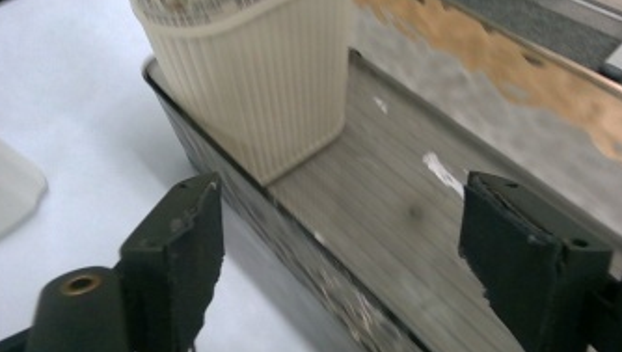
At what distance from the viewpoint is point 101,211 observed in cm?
24.3

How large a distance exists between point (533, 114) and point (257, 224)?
162mm

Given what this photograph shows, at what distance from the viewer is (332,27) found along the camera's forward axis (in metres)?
0.190

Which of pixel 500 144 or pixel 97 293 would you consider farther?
pixel 500 144

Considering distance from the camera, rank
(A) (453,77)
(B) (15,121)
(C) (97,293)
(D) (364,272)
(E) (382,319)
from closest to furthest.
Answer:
(C) (97,293) < (E) (382,319) < (D) (364,272) < (A) (453,77) < (B) (15,121)

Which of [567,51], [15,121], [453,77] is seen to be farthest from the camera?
[567,51]

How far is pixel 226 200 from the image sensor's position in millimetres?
236

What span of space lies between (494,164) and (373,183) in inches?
3.02

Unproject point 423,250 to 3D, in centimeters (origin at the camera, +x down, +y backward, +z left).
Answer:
(4.1, -22.3, -6.2)

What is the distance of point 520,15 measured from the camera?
1319 mm

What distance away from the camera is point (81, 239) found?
0.233 m

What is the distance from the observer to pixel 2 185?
21.8cm

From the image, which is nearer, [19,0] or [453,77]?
[453,77]

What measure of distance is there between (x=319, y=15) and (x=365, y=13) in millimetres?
112

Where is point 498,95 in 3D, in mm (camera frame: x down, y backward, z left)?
(-46, -234, -108)

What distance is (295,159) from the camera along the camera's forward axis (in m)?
0.245

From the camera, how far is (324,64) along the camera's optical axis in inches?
8.03

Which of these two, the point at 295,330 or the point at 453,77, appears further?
the point at 453,77

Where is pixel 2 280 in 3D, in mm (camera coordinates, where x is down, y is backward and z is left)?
(58, -221, 170)

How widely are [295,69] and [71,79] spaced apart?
20.8 cm

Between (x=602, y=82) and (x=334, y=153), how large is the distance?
14.3 centimetres

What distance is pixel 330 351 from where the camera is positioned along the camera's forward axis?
0.197 m

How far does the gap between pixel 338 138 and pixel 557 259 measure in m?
0.200
